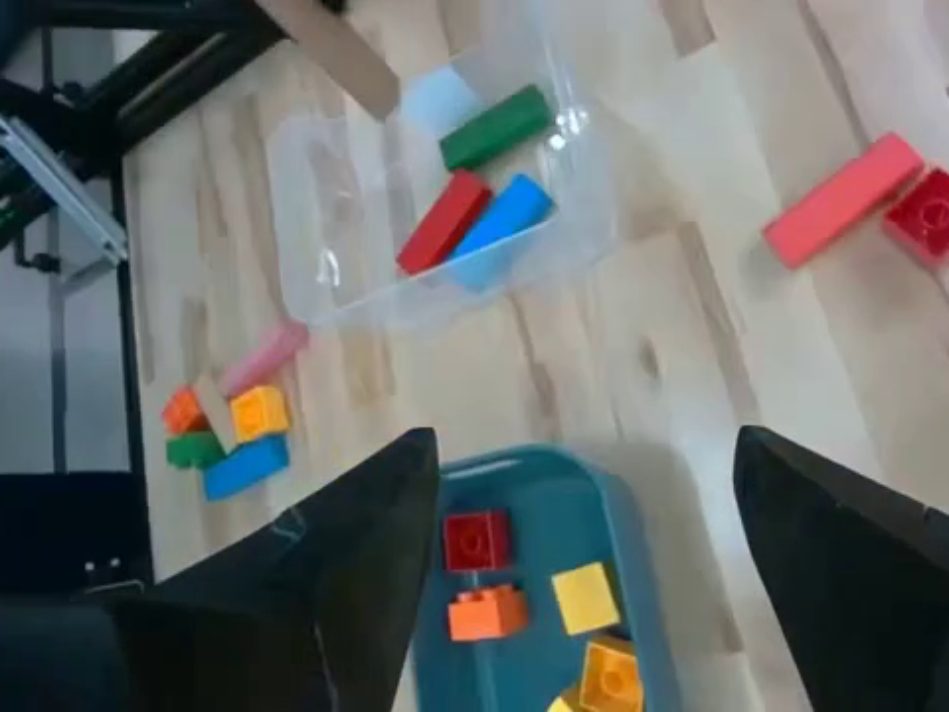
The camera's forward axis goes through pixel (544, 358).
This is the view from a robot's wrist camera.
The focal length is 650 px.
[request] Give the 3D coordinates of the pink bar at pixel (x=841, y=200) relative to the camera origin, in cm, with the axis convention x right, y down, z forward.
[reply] 14.7, -7.4, 31.2
